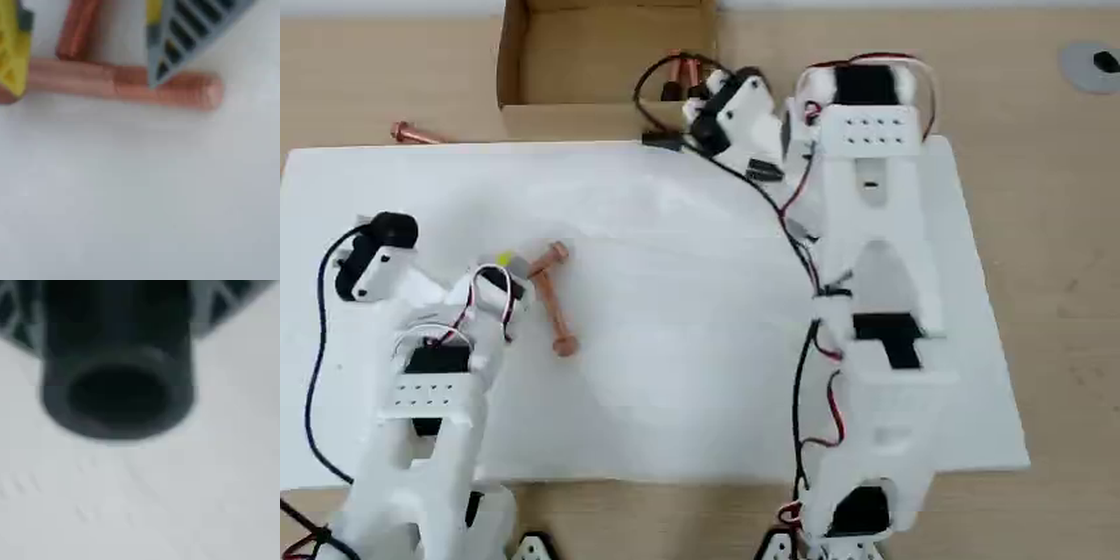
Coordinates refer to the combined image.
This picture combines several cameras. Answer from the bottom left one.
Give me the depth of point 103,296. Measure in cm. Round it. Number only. 8
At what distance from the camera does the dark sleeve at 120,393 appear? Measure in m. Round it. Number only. 0.09
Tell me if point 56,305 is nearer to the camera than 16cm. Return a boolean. true
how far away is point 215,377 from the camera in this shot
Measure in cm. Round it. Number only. 20
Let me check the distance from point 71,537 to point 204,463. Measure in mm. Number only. 79
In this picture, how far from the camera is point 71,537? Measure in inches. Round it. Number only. 9
